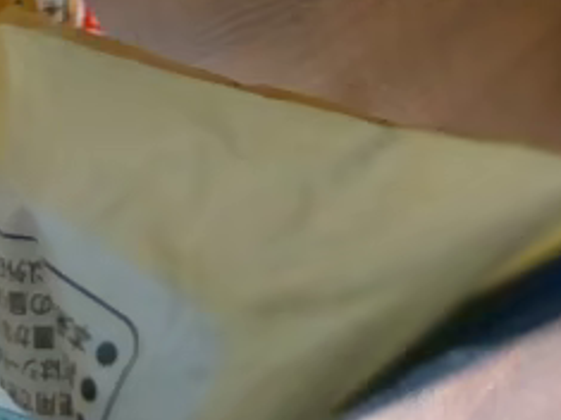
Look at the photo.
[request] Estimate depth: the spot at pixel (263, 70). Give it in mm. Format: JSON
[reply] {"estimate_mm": 357}
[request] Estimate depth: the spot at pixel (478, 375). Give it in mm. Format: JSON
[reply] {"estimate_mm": 518}
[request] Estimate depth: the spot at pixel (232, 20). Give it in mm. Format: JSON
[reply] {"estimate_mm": 340}
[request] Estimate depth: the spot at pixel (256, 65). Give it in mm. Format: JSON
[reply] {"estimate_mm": 354}
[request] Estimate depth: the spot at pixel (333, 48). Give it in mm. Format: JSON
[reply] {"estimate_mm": 385}
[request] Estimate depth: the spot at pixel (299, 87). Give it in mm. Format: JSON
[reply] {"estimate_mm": 374}
